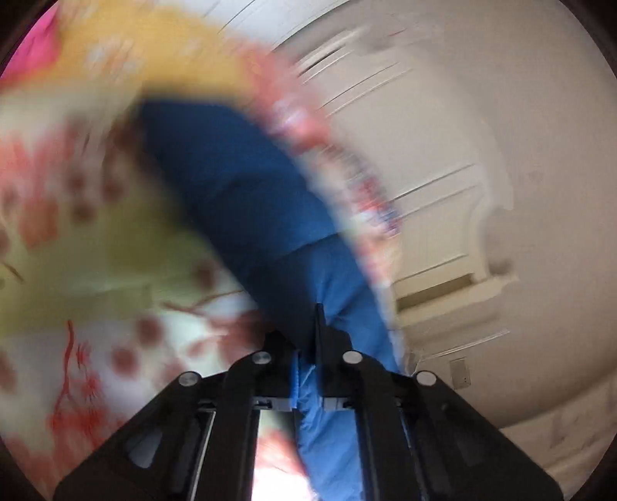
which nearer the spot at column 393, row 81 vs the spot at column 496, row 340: The spot at column 496, row 340
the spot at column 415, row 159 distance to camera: 0.852 metres
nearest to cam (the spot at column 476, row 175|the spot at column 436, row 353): The spot at column 476, row 175
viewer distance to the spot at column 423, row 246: 0.868 metres
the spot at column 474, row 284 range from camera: 0.753 metres
